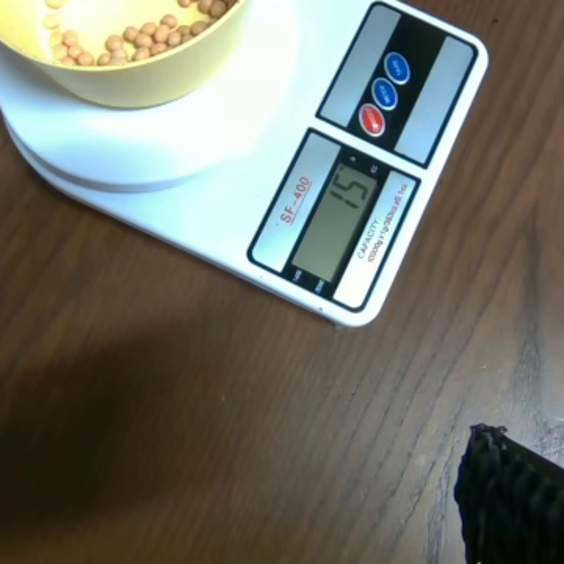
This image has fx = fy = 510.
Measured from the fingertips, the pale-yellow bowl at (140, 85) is 5.9 inches away.
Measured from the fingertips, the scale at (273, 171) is 6.2 inches away.
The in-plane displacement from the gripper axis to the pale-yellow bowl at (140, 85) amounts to 1.3 inches left and 2.1 inches up.
